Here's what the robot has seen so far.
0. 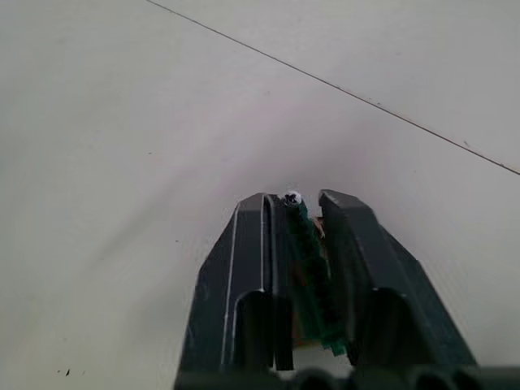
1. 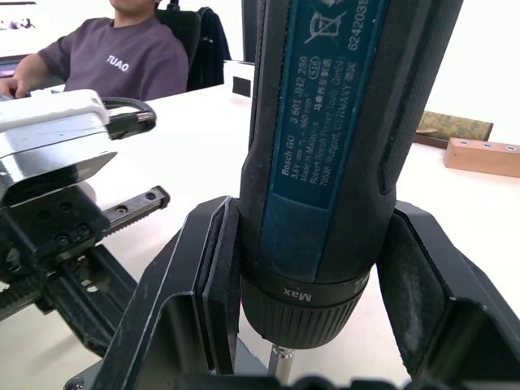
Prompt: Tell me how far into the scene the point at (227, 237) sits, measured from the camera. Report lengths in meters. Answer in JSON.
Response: {"estimate_m": 0.071}

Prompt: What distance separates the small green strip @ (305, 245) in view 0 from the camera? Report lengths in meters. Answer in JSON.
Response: {"estimate_m": 0.093}

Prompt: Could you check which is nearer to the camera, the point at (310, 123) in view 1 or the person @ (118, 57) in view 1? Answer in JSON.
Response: {"estimate": "point at (310, 123) in view 1"}

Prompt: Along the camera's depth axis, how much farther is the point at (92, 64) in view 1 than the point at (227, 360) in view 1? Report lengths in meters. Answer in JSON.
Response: {"estimate_m": 0.852}

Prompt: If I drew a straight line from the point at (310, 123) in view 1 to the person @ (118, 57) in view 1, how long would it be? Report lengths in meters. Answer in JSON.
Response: {"estimate_m": 0.994}

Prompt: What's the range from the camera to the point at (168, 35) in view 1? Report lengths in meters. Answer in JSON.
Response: {"estimate_m": 0.895}

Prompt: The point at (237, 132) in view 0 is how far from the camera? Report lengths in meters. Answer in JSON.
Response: {"estimate_m": 0.132}

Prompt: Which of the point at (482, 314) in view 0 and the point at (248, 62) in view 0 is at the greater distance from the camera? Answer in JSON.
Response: {"estimate": "point at (248, 62) in view 0"}

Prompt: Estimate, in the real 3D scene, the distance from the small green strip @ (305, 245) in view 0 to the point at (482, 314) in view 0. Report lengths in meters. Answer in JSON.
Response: {"estimate_m": 0.055}

